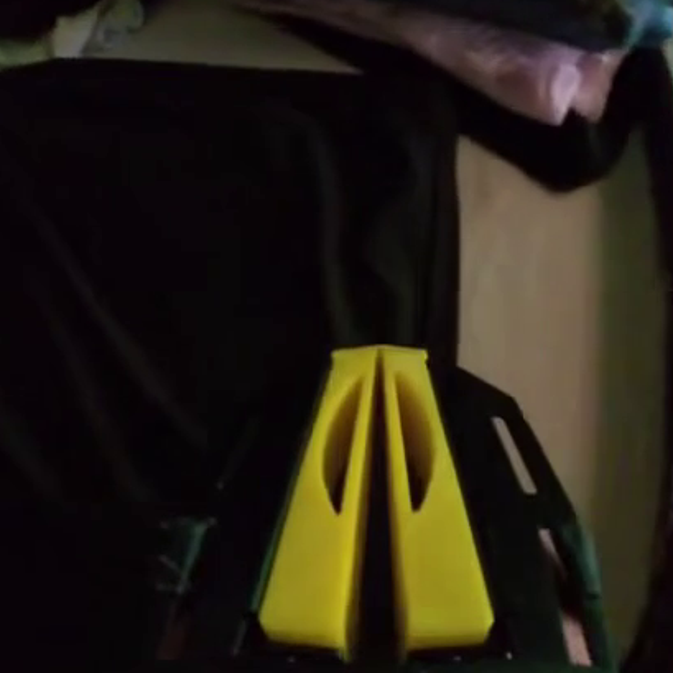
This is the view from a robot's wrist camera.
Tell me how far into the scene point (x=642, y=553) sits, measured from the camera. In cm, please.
20.4
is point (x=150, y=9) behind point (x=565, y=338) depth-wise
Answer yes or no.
yes
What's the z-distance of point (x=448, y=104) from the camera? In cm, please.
27.8
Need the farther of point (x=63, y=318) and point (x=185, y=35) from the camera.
point (x=185, y=35)
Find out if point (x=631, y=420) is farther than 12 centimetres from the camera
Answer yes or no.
yes
